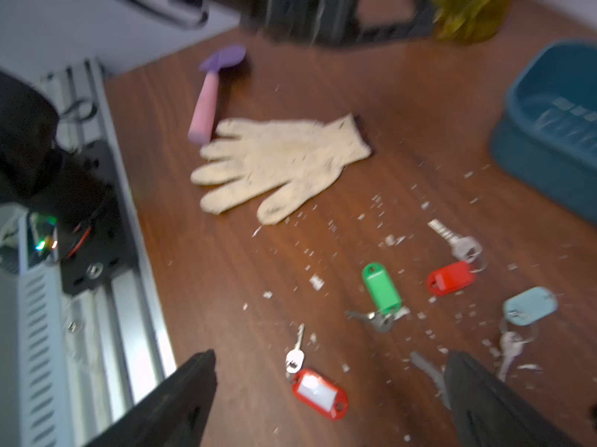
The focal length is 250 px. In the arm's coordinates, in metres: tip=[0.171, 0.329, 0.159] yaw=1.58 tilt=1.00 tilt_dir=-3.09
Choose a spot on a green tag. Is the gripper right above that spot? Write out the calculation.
Green tag: pixel (380, 288)
Spot straight below the gripper: (329, 376)
Offset right in the image ≈ 0.051 m
Offset up in the image ≈ 0.070 m
Image right, in the arm's axes = (cos(yaw), sin(yaw)) = (cos(1.58), sin(1.58)) = (-0.009, 1.000)
Image up, in the arm's axes = (-sin(yaw), cos(yaw)) = (-1.000, -0.009)
Move = offset right * image right + offset up * image up = 0.051 * (-0.009, 1.000) + 0.070 * (-1.000, -0.009) = (-0.070, 0.050) m
Goal = tip + move = (0.171, 0.329) + (-0.070, 0.050) = (0.101, 0.379) m
Distance to move = sqrt((-0.070)^2 + 0.050^2) = 0.086 m
Lined up (within 0.02 m)? 0.086 >= 0.02, so no
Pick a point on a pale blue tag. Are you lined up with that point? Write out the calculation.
Pale blue tag: pixel (530, 306)
Spot straight below the gripper: (329, 376)
Offset right in the image ≈ 0.183 m
Offset up in the image ≈ 0.052 m
Image right, in the arm's axes = (cos(yaw), sin(yaw)) = (cos(1.58), sin(1.58)) = (-0.009, 1.000)
Image up, in the arm's axes = (-sin(yaw), cos(yaw)) = (-1.000, -0.009)
Move = offset right * image right + offset up * image up = 0.183 * (-0.009, 1.000) + 0.052 * (-1.000, -0.009) = (-0.054, 0.183) m
Goal = tip + move = (0.171, 0.329) + (-0.054, 0.183) = (0.117, 0.512) m
Distance to move = sqrt((-0.054)^2 + 0.183^2) = 0.191 m
Lined up (within 0.02 m)? 0.191 >= 0.02, so no
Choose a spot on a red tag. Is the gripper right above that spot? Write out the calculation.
Red tag: pixel (450, 278)
Spot straight below the gripper: (329, 376)
Offset right in the image ≈ 0.116 m
Offset up in the image ≈ 0.077 m
Image right, in the arm's axes = (cos(yaw), sin(yaw)) = (cos(1.58), sin(1.58)) = (-0.009, 1.000)
Image up, in the arm's axes = (-sin(yaw), cos(yaw)) = (-1.000, -0.009)
Move = offset right * image right + offset up * image up = 0.116 * (-0.009, 1.000) + 0.077 * (-1.000, -0.009) = (-0.078, 0.115) m
Goal = tip + move = (0.171, 0.329) + (-0.078, 0.115) = (0.093, 0.444) m
Distance to move = sqrt((-0.078)^2 + 0.115^2) = 0.139 m
Lined up (within 0.02 m)? 0.139 >= 0.02, so no
